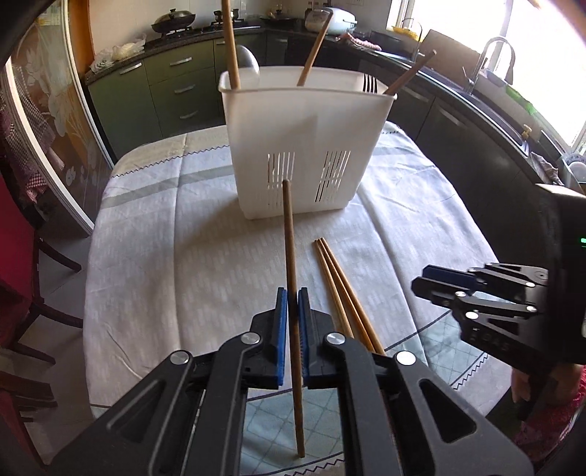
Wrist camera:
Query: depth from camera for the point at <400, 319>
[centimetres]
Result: ~20.9 centimetres.
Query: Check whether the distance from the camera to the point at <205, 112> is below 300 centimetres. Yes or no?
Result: Yes.
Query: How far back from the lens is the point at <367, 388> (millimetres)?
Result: ~54 millimetres.
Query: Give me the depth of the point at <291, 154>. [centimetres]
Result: ~18.5 centimetres.
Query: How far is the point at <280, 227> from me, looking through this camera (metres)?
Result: ~0.257 metres.
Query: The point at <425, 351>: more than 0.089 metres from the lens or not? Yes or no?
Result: Yes.
